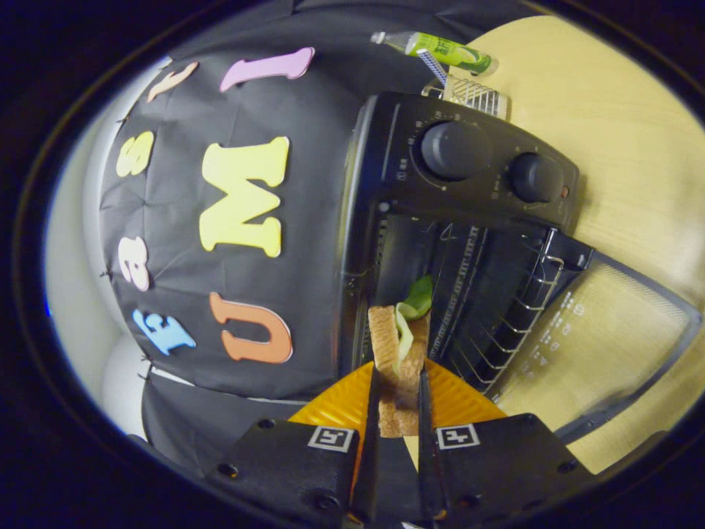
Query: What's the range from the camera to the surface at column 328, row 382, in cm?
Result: It's roughly 72.7 centimeters from the lens.
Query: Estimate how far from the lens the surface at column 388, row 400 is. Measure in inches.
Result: Looks like 4.1 inches.
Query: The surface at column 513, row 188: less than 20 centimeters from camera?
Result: Yes.
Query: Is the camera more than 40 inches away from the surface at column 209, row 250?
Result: No.
